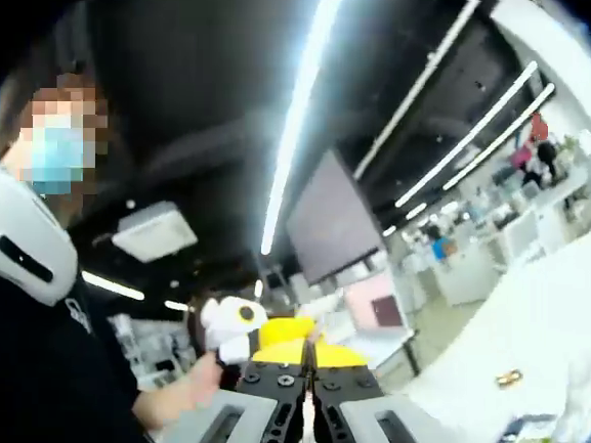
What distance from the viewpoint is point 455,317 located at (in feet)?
6.740

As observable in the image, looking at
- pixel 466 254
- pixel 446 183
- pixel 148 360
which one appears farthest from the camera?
pixel 446 183

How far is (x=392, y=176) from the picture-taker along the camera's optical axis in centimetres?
414.0

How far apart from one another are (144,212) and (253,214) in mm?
1780

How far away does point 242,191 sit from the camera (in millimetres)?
3034

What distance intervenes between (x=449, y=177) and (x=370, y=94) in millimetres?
4008

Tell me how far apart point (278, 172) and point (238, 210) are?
1170 mm

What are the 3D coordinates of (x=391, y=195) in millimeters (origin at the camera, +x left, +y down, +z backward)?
(-2285, -646, -4830)

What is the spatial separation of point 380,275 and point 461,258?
2310 millimetres

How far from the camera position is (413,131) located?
9.749 ft

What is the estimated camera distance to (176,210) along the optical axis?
7.525 ft

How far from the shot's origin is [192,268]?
13.632 feet

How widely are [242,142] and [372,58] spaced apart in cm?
183.0

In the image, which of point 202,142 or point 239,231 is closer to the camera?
point 202,142

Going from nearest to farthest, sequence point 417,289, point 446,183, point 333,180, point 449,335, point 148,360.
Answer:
point 333,180 < point 449,335 < point 417,289 < point 148,360 < point 446,183

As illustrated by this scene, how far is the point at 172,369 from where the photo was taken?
3.723m

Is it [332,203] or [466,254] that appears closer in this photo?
[332,203]

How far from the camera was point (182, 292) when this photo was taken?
4770 mm

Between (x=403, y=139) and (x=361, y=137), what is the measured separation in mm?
672

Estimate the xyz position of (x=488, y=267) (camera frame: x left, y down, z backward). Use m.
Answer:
(-2.317, 0.496, -1.815)

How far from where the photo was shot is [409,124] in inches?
103.29

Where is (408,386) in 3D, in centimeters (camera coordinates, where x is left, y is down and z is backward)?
(-33.4, 48.8, -44.5)

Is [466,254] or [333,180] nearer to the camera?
[333,180]
